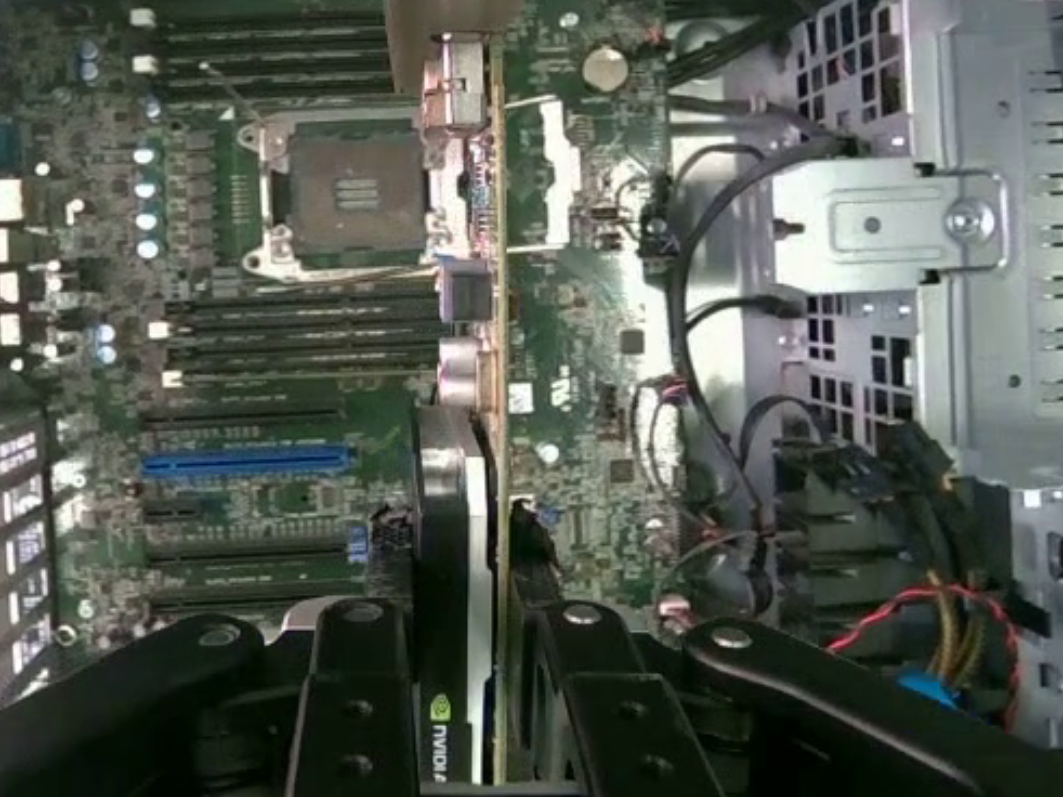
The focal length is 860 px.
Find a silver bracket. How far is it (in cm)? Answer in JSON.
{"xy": [864, 224], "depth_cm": 30.8}
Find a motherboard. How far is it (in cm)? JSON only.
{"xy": [226, 219], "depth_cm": 37.9}
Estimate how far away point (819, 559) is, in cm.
31.8
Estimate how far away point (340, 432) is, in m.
0.382
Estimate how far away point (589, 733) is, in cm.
7.9
